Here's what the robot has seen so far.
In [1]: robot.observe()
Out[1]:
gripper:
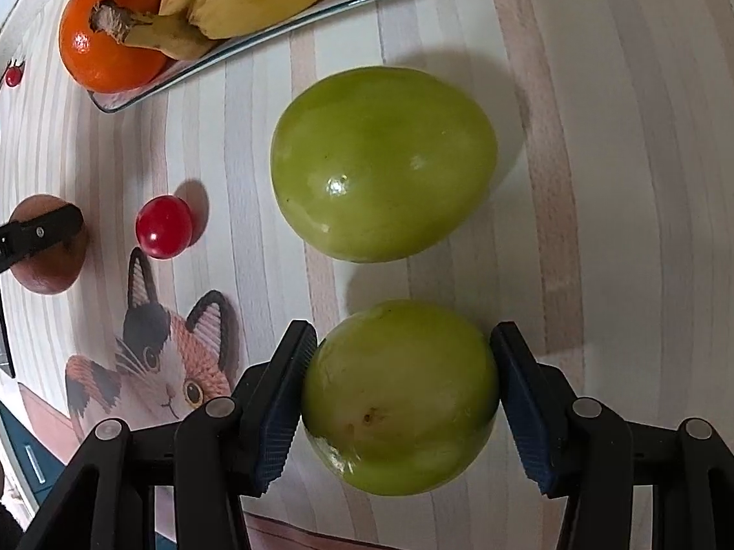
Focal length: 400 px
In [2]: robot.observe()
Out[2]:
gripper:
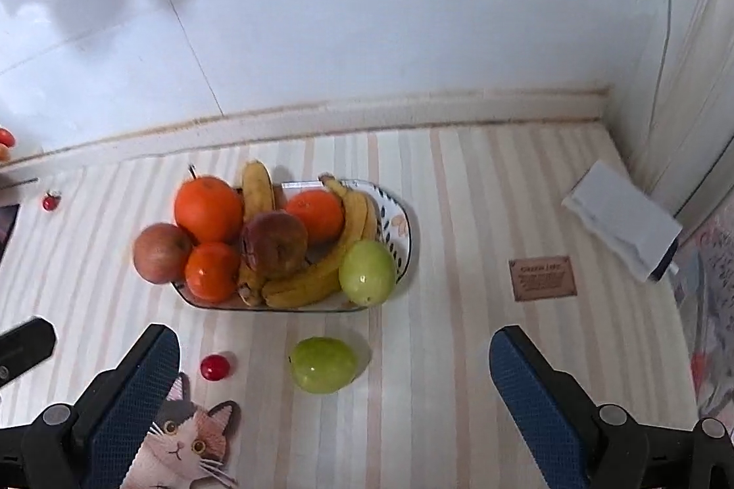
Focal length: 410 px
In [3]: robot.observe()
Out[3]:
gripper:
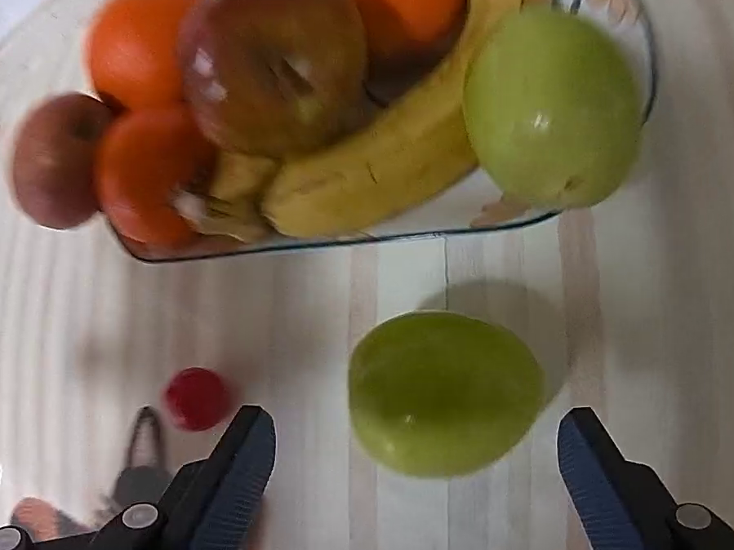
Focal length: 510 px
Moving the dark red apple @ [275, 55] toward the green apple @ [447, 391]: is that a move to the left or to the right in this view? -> Right
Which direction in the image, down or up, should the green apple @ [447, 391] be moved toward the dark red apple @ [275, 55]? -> Up
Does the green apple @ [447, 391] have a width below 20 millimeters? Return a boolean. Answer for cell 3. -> False
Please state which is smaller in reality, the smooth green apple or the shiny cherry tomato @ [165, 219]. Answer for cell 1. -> The shiny cherry tomato
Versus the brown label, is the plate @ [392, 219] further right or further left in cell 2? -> Left
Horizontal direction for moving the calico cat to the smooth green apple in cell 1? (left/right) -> Right
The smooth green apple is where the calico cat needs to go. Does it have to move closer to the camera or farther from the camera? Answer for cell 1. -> Closer
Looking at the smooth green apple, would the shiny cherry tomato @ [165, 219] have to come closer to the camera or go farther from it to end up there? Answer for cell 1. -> Closer
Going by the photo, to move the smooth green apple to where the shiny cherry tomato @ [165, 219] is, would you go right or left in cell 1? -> Left
